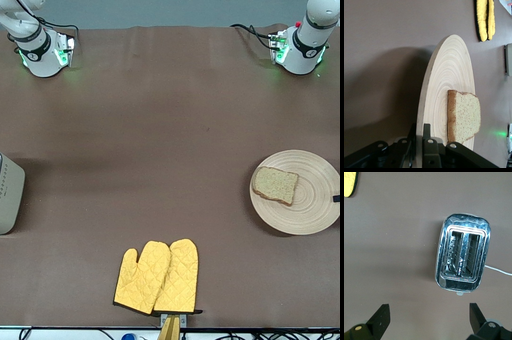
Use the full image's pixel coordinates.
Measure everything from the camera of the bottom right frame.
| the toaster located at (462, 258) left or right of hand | right |
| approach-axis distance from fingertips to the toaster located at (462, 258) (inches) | 10.5 |
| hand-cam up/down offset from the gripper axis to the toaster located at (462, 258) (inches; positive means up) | 0.9 |
